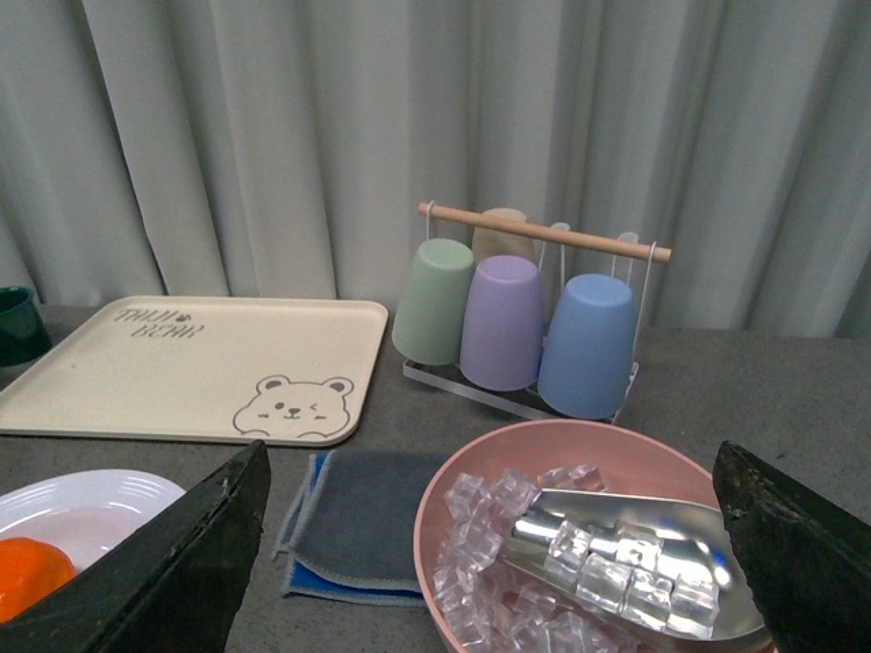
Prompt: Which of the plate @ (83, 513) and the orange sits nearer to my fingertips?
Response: The orange is closer.

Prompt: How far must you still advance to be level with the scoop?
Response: 12.1 centimetres from the fingertips.

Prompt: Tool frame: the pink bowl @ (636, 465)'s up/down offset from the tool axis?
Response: Moving 19.9 centimetres down aligns it.

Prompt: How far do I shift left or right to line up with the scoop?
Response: Approximately 13.5 centimetres to the right.

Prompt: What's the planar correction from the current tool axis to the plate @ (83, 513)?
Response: The gripper should go 28.2 centimetres to the left and 26.0 centimetres down.

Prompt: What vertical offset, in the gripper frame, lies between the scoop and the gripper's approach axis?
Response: A correction of 18.1 centimetres down.

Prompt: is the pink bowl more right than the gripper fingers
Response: Yes.

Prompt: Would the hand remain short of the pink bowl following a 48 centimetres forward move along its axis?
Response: No.

